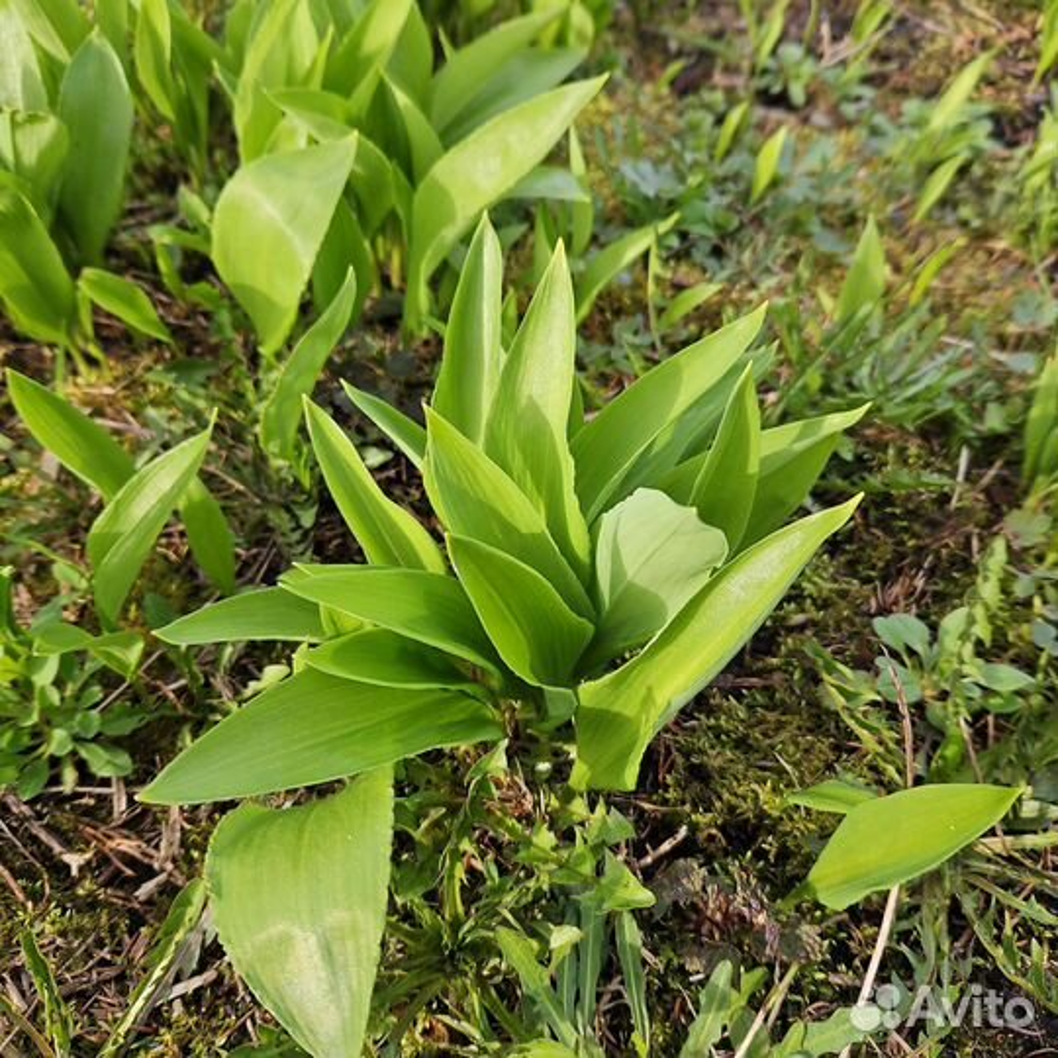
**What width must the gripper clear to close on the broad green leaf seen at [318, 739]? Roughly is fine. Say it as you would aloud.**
Four centimetres.

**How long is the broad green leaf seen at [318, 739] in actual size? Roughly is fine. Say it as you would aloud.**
Thirteen centimetres.

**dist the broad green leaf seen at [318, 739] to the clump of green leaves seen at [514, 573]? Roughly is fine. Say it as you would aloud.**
Ten centimetres.

